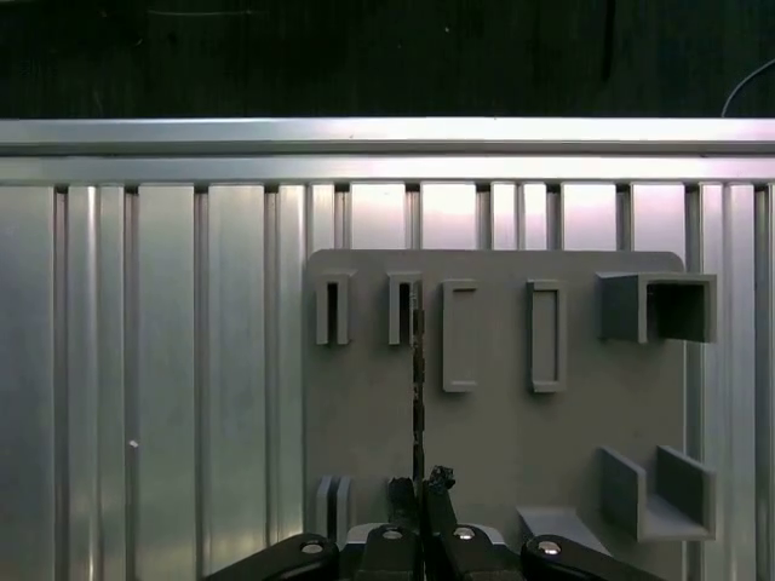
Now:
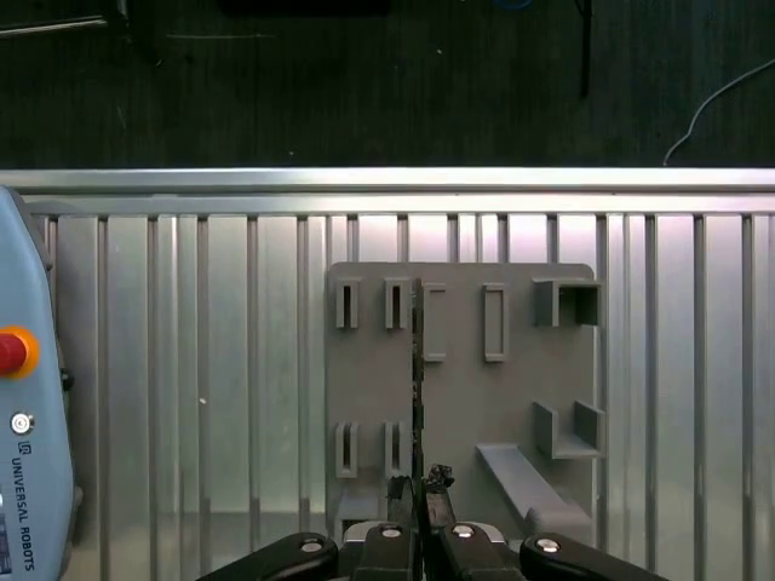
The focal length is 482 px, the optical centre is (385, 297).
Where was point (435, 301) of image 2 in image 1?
[460, 306]
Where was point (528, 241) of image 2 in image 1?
[590, 221]
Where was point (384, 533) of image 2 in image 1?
on the gripper
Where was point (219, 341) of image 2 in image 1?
[155, 362]
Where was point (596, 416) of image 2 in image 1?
[701, 477]
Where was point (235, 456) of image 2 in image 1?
[177, 524]
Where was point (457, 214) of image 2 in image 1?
[489, 183]
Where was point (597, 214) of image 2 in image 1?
[686, 184]
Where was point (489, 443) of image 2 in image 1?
[536, 507]
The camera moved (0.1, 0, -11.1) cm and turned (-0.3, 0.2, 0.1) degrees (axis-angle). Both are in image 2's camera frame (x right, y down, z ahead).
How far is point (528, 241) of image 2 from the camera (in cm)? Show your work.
Same point in image 1: (590, 221)
Lens distortion: small
Corrected for the turn = (590, 221) rotated by (0.3, -0.2, -0.1) degrees = (588, 218)
Shift in x = 588 − 528 = 60 px
Pixels from centre = 588 − 385 = 203 px
Depth = (focal length × move right − pixels from centre × move ahead) / shift = (482 × 0.1 − 203 × (-11.1)) / 60 = (48.2 − (-2253.3)) / 60 = 2301.5 / 60 = 38.4 cm
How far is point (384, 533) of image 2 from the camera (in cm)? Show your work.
Same point in image 1: it moves with the camera, so can't triangulate
Depth by eye ≈ 11.7 cm
